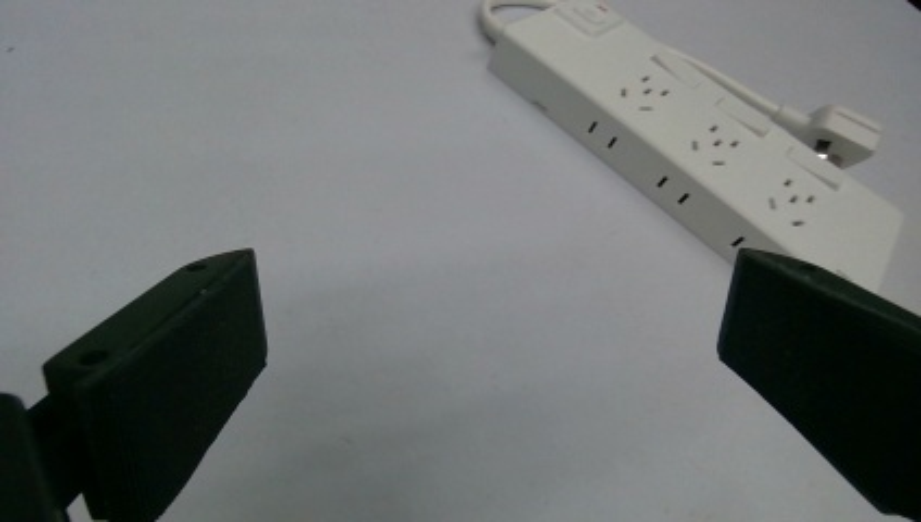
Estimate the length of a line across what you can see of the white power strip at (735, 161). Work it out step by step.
Physical size ≈ 22.0 cm
Edges: (493, 55), (898, 233)
Size in pixels = √((898 − 493)² + (233 − 55)²) = 442 px
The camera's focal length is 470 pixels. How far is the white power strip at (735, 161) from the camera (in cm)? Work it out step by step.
Distance = focal length × physical size / size in pixels = 470 × 22.0 / 442 = 23.4 cm
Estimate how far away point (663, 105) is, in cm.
24.0
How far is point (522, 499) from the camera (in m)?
0.15
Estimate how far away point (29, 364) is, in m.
0.14
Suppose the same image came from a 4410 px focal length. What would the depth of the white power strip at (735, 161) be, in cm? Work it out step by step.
Distance = focal length × physical size / size in pixels = 4410 × 22.0 / 442 = 219.5 cm
